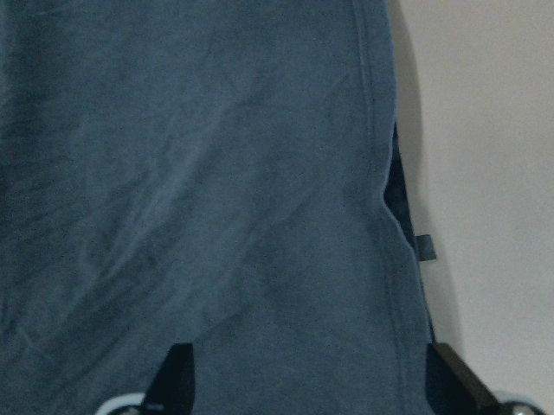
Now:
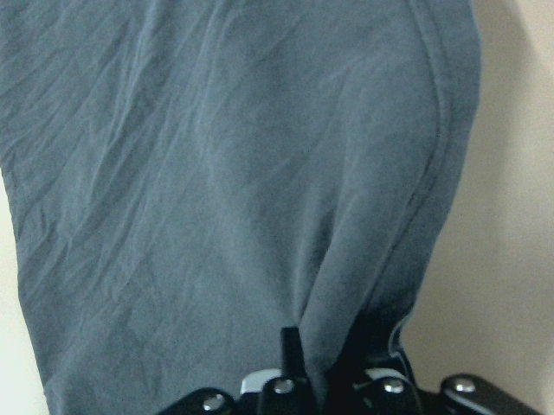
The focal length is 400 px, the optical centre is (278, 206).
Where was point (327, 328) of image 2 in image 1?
out of view
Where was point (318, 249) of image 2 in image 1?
out of view
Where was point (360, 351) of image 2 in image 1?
out of view
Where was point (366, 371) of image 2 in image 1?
out of view
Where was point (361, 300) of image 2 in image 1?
out of view
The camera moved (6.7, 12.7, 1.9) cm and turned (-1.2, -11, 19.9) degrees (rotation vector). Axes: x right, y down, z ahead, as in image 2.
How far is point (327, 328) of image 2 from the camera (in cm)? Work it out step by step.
Match in image 1: out of view, so can't triangulate
Estimated depth ≈ 20.7 cm
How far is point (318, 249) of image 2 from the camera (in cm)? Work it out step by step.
Match in image 1: out of view, so can't triangulate
Estimated depth ≈ 27.4 cm
